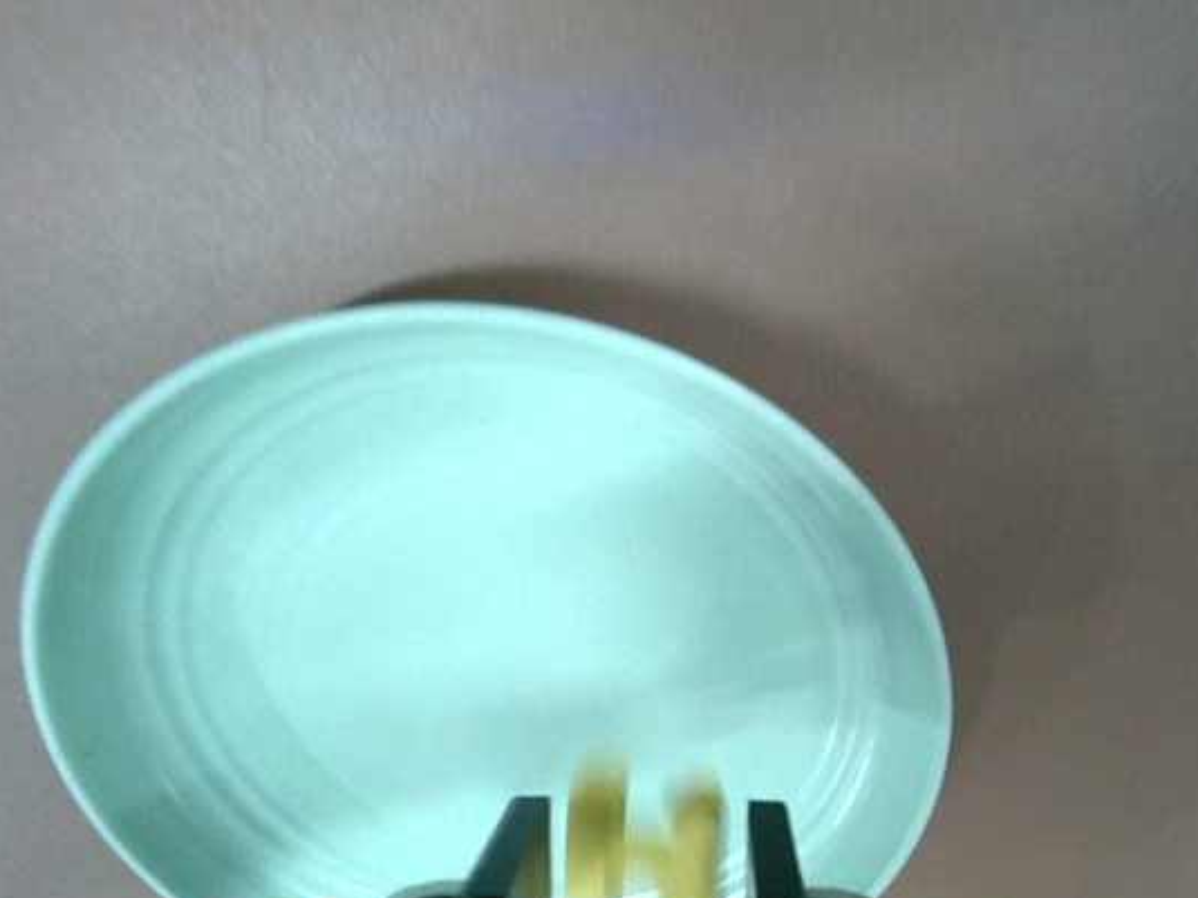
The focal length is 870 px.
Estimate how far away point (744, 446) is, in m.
0.175
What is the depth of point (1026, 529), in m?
0.197
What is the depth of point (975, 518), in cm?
19.6
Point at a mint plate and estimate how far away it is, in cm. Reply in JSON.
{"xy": [428, 605], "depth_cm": 20.1}
